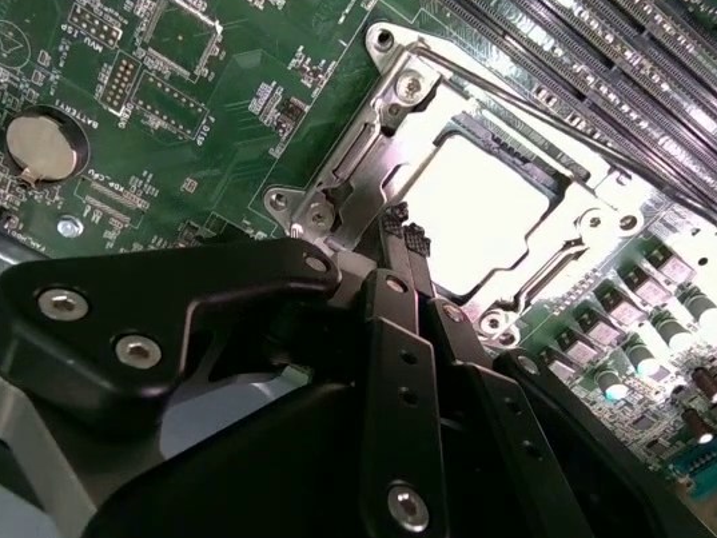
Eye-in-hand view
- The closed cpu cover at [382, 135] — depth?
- 148 mm
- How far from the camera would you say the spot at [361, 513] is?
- 60 mm
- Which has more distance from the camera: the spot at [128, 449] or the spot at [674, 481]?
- the spot at [674, 481]
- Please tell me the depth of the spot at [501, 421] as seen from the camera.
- 86 mm
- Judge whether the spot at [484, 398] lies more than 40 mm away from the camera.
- yes
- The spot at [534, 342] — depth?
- 191 mm
